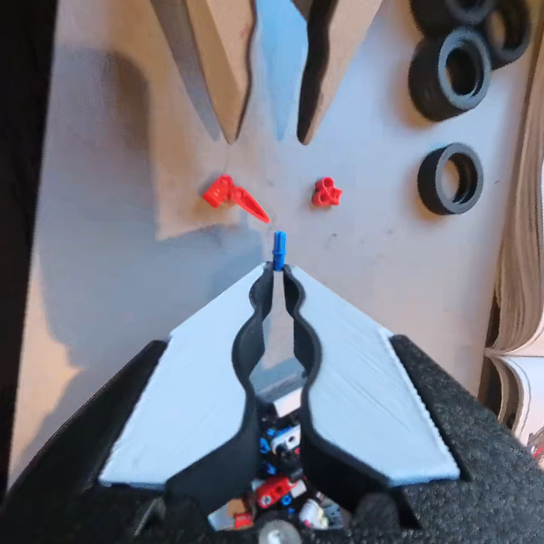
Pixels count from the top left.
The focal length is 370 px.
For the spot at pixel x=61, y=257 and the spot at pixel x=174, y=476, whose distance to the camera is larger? the spot at pixel x=61, y=257
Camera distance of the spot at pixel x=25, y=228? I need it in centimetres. approx. 23.6 cm
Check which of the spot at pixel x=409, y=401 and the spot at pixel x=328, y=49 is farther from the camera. the spot at pixel x=328, y=49
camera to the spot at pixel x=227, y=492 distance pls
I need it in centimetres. approx. 6.8 cm
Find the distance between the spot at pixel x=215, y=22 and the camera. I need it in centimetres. approx. 12.6 cm
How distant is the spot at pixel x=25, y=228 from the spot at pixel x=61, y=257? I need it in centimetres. approx. 9.5 cm
